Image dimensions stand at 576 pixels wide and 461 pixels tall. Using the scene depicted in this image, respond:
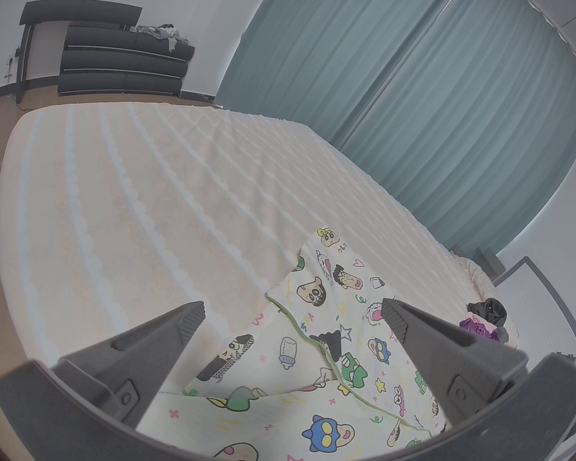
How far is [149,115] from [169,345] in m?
0.514

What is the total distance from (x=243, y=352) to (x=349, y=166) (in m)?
1.035

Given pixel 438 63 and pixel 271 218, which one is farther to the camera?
pixel 438 63

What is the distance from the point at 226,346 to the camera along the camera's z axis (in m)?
0.168

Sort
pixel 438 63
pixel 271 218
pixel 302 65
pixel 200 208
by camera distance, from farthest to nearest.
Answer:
pixel 302 65
pixel 438 63
pixel 271 218
pixel 200 208

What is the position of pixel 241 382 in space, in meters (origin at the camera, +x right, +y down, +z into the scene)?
(-0.044, 0.144, 0.148)

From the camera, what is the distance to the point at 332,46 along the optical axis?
41.91 inches

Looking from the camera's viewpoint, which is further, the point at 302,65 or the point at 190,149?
the point at 302,65

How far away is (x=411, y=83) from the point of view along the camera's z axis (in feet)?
3.149

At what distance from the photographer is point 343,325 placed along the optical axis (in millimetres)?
248

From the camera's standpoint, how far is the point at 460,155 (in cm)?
100.0

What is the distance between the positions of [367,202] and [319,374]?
0.658 meters

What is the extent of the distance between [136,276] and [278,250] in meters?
0.194

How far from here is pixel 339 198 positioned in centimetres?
57.6

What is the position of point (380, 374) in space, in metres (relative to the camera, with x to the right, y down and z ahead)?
(0.129, 0.208, 0.215)

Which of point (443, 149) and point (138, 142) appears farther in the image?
point (443, 149)

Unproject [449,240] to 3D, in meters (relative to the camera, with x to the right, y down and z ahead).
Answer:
(1.430, 0.118, 1.346)

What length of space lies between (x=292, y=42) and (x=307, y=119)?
2.494 feet

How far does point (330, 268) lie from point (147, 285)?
10.09 inches

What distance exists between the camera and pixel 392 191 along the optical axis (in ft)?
4.468

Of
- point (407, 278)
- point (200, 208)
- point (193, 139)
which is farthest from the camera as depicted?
point (407, 278)

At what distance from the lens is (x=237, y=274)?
22.8 cm

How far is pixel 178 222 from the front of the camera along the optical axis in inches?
8.99
